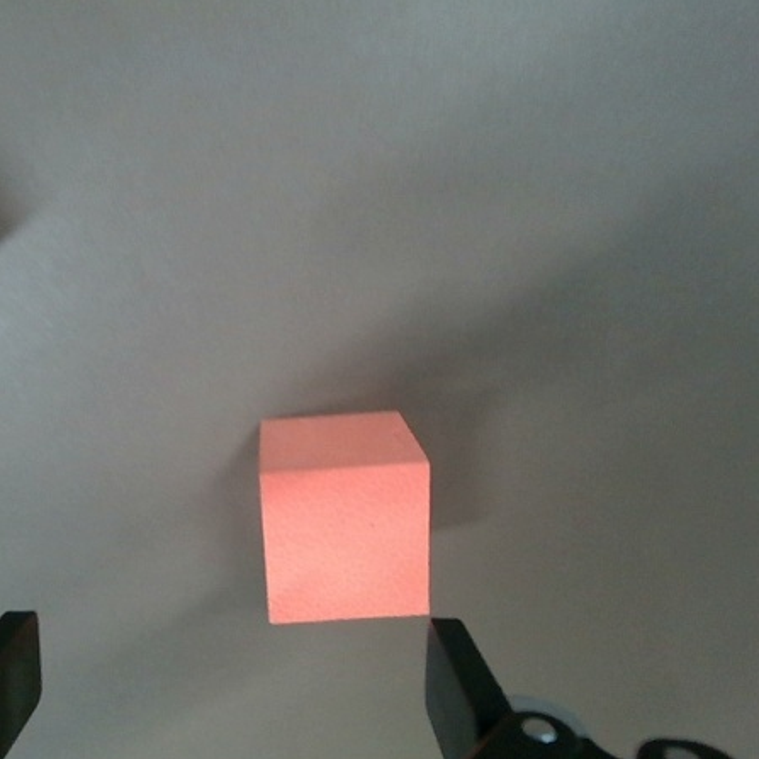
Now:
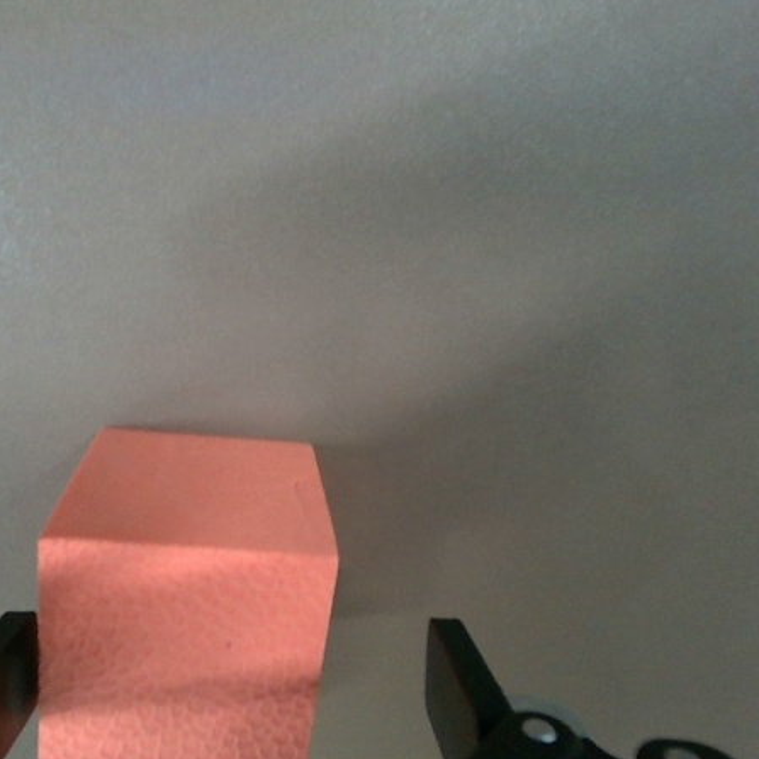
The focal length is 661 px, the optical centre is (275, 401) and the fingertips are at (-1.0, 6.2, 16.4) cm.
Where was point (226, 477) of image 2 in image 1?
[350, 434]
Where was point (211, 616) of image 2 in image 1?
[359, 508]
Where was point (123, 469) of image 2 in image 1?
[287, 438]
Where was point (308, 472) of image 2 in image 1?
[401, 426]
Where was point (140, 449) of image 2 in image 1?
[292, 426]
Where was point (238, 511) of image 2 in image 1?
[363, 448]
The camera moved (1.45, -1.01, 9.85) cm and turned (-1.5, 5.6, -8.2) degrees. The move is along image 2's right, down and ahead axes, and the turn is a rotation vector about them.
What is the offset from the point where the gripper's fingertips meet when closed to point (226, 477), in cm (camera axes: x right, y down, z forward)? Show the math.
Match in image 1: (350, 434)
Lens distortion: small
Corrected for the turn = (350, 434) rotated by (1.5, -5.6, 8.2) degrees = (281, 422)
Shift in x = 281 - 226 = 55 px
Pixels from centre = 281 - 275 = 6 px
Depth = (focal length * move right - pixels from centre * move ahead) / shift = (661 * 1.45 - 6 * 9.85) / 55 = (958.45 - 59.1) / 55 = 899.35 / 55 = 16.4 cm
Right of the camera = (x - centre x) * depth / focal length = (226 - 275) * 16.4 / 661 = -1.2 cm
Down from the camera = (y - centre y) * depth / focal length = (477 - 401) * 16.4 / 661 = 1.9 cm
Offset = (right, down, depth) - fingertips = (-1.2, 1.9, 16.4) - (-1.0, 6.2, 16.4) = (-0.2, -4.3, 0.0) cm
Is that point where the fingertips would close? no
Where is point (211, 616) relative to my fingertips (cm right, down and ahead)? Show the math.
Match in image 1: (359, 508)
Lens distortion: small
Corrected for the turn = (359, 508) rotated by (1.5, -5.6, 8.2) degrees = (279, 496)
Shift in y = 496 - 616 = -120 px
Pixels from centre = 496 - 401 = 95 px
Depth = (focal length * move down - pixels from centre * move ahead) / shift = (661 * (-1.01) - 95 * 9.85) / (-120) = (-667.61 - 935.75) / (-120) = -1603.36 / (-120) = 13.4 cm
Right of the camera = (x - centre x) * depth / focal length = (211 - 275) * 13.4 / 661 = -1.3 cm
Down from the camera = (y - centre y) * depth / focal length = (616 - 401) * 13.4 / 661 = 4.4 cm
Offset = (right, down, depth) - fingertips = (-1.3, 4.4, 13.4) - (-1.0, 6.2, 16.4) = (-0.3, -1.8, -3.0) cm
Is that point where the fingertips would close? no
